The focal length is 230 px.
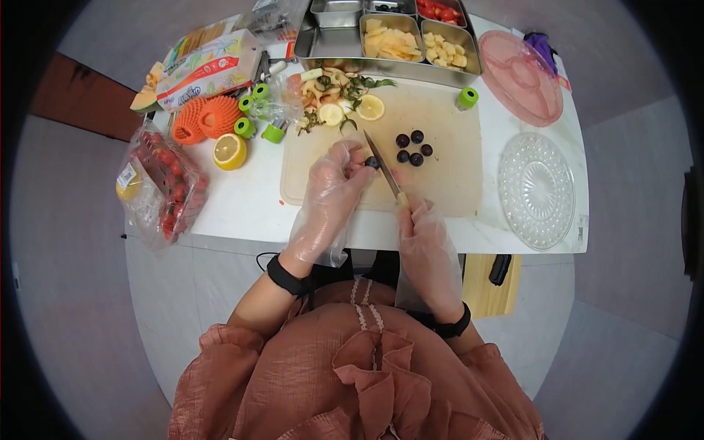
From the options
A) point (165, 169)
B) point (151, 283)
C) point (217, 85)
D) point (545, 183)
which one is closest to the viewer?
point (165, 169)

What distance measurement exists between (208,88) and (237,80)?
6.4cm

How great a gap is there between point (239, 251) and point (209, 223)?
79.1 cm

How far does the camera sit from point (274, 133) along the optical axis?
332 mm

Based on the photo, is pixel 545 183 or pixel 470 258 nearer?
pixel 545 183

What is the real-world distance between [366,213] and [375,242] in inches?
1.89

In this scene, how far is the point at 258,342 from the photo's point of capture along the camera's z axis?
0.25 m

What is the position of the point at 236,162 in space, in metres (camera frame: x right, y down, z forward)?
(-0.194, -0.100, 0.323)

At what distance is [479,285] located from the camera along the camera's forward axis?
0.64 metres

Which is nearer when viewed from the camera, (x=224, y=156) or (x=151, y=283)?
(x=224, y=156)

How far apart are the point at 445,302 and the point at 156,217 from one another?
0.47m

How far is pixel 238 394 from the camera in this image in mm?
148

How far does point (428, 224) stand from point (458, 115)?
222 mm

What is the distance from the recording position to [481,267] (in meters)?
0.63

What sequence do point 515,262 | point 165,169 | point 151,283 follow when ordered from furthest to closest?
1. point 151,283
2. point 515,262
3. point 165,169

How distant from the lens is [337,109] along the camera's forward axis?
332mm

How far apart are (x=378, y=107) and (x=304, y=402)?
40.4cm

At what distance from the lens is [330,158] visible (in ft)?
0.89

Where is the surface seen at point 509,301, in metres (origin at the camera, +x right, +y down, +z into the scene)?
(0.545, 0.276, 0.630)

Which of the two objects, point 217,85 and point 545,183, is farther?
point 545,183

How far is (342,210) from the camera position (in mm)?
282

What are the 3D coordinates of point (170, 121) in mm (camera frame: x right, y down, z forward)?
(-409, -228, 336)

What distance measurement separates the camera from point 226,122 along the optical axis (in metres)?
0.30
